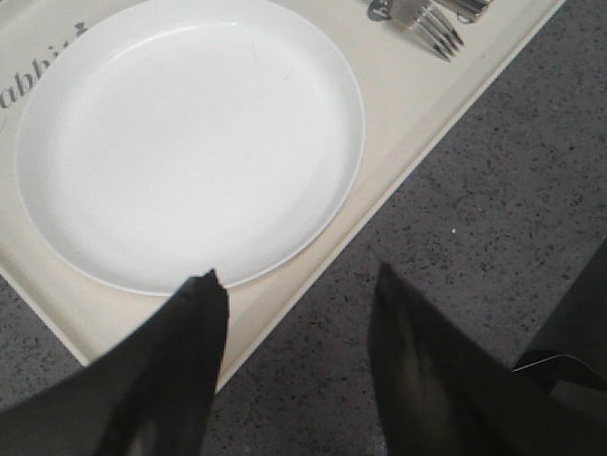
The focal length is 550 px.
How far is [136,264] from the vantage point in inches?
10.97

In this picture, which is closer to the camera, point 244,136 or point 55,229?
point 55,229

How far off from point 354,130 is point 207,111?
3.37 inches

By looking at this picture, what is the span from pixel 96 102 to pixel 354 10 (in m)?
0.17

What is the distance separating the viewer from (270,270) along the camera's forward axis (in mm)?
264

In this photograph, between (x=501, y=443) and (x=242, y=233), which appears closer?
(x=501, y=443)

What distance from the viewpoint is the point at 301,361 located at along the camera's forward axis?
261mm

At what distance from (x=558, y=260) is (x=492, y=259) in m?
0.03

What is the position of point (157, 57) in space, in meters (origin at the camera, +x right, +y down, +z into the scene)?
(-0.089, -0.103, 0.327)

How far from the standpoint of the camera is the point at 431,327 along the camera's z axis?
0.10 m

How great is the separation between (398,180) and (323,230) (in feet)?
0.17

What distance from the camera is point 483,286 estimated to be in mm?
271

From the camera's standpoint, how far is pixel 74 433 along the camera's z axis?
6.6 centimetres

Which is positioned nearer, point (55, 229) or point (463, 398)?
point (463, 398)

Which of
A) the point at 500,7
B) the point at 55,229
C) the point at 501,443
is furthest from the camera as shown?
the point at 500,7

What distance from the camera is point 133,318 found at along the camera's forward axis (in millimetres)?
271

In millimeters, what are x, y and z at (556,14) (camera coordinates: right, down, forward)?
(152, -129, 327)

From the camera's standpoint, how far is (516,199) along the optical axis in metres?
0.29

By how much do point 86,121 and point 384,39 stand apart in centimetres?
18.2

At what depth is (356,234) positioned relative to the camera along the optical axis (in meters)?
0.28

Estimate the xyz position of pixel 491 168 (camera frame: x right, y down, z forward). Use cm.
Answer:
(10.0, -3.2, 29.3)

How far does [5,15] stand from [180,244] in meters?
0.20

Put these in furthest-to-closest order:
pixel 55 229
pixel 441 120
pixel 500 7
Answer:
1. pixel 500 7
2. pixel 441 120
3. pixel 55 229
